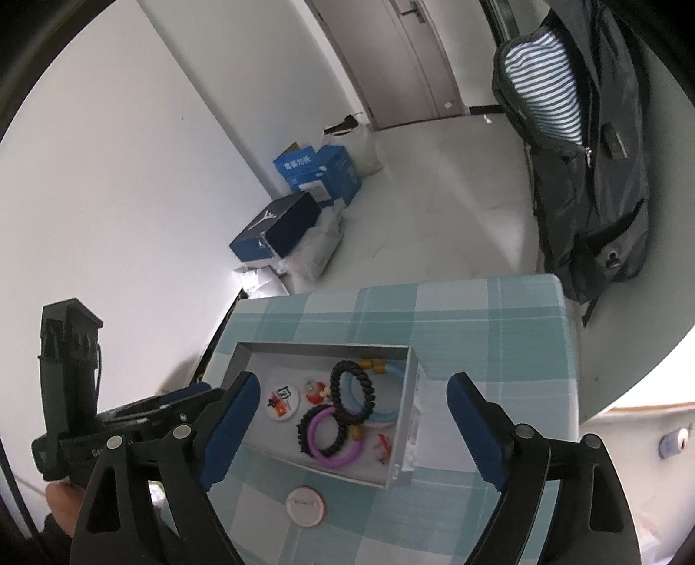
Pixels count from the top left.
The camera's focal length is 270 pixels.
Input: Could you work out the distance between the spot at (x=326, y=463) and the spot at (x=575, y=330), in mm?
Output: About 639 mm.
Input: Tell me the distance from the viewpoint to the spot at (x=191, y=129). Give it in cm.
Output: 80.5 cm.
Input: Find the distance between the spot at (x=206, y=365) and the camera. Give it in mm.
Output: 944 mm from the camera.
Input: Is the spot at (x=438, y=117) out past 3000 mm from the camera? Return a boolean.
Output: false
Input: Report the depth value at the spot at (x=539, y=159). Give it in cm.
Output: The spot at (x=539, y=159) sits about 24.0 cm away.
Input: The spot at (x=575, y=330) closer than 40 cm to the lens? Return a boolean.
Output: false
